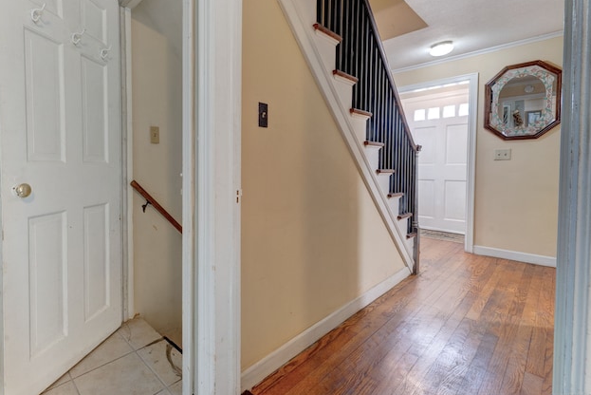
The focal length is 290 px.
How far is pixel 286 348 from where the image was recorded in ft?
4.54

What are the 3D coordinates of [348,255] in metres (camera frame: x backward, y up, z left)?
(-1.80, -0.36, -0.33)

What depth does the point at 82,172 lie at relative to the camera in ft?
4.64

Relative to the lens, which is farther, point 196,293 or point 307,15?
point 307,15

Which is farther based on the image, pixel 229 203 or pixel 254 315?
pixel 254 315

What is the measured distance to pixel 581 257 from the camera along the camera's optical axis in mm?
459

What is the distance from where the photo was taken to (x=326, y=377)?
1.30 metres

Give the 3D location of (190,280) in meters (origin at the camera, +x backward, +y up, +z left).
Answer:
(-1.05, -0.30, 0.38)

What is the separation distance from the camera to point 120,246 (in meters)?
1.70

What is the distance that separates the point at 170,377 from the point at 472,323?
5.61 feet

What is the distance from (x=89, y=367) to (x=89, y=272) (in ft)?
1.45

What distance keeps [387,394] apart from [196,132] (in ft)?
4.24

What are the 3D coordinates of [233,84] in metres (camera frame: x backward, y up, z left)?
(-1.02, 0.40, 0.22)

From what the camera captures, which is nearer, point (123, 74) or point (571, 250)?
point (571, 250)

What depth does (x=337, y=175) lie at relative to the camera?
1.66 meters

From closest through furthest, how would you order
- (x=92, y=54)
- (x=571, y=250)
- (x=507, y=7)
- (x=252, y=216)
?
1. (x=571, y=250)
2. (x=252, y=216)
3. (x=92, y=54)
4. (x=507, y=7)

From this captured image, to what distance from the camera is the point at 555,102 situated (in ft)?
9.03

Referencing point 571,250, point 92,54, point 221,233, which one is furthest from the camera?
point 92,54

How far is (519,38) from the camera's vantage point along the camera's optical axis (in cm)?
283

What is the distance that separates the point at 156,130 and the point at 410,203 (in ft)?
6.93

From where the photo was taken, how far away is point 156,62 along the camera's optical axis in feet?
5.64

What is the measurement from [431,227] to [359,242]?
3.20m

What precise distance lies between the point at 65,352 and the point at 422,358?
1685mm
